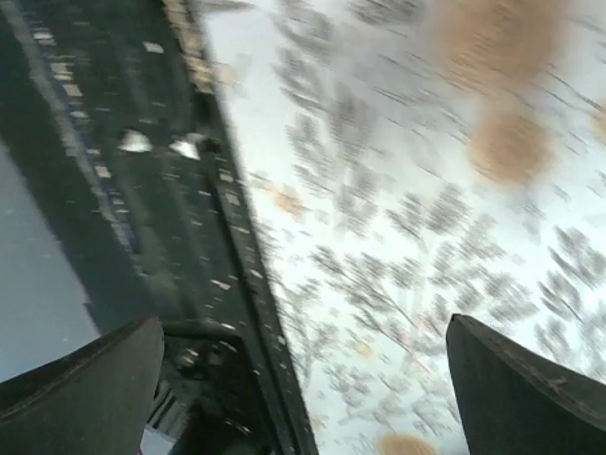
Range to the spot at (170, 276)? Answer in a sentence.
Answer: The spot at (170, 276) has a depth from the camera of 310 mm.
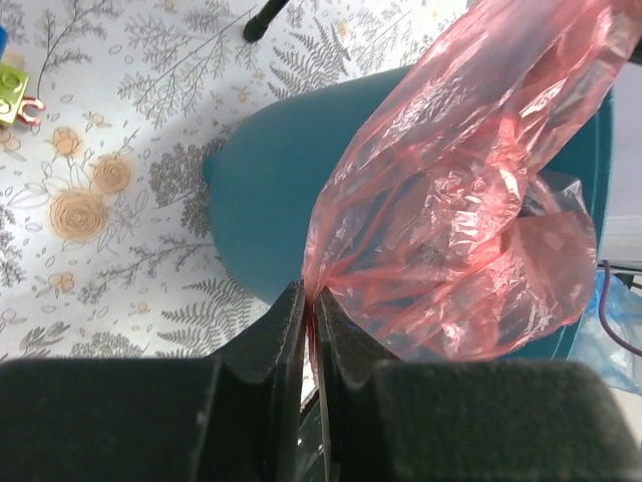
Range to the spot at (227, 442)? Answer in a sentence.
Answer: The spot at (227, 442) has a depth from the camera of 49 mm.
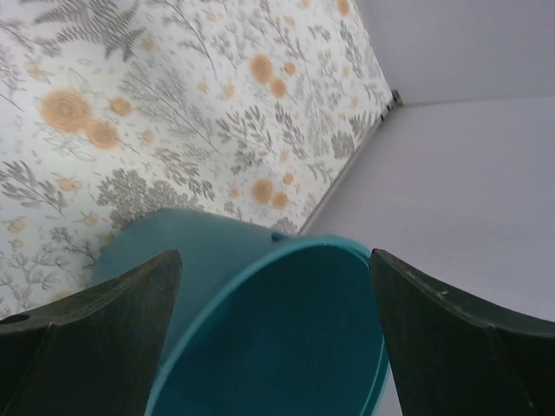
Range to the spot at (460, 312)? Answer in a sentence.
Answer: The spot at (460, 312) has a depth from the camera of 80 mm.
